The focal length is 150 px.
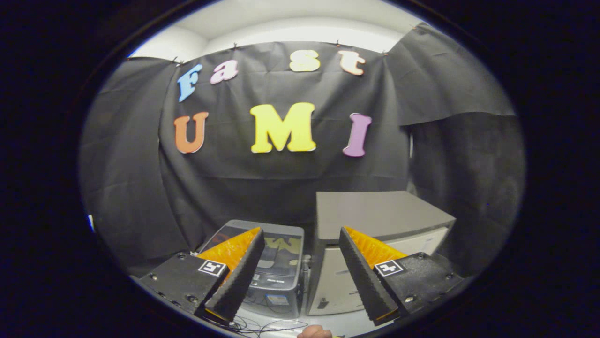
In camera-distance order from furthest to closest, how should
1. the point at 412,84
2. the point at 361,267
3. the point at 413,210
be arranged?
the point at 412,84, the point at 413,210, the point at 361,267

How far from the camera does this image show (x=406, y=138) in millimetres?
641

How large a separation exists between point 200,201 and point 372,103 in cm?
106.3

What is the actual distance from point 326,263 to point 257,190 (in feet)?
1.625

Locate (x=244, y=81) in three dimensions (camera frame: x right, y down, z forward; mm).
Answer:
(-304, -521, 589)

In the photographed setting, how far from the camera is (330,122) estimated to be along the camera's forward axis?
0.621 meters

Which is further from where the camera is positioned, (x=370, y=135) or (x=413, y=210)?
(x=370, y=135)

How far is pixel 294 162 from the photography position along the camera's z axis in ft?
2.093

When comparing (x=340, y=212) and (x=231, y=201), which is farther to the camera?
(x=231, y=201)

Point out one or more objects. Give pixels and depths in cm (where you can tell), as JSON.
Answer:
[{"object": "pale cabinet", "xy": [328, 281], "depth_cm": 25.7}, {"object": "washing machine", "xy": [281, 267]}, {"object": "pale floor", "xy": [347, 324]}, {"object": "glossy dark lid", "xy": [286, 244]}]

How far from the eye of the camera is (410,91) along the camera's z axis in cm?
52.4

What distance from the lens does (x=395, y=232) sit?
0.724 ft

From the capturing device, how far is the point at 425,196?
22.88 inches

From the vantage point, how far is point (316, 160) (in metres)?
0.641

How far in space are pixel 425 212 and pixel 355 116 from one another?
543 mm

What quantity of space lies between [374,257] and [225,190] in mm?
713

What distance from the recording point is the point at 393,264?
0.211 feet

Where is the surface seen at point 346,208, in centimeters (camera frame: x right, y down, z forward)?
(10.8, 10.9, 36.6)
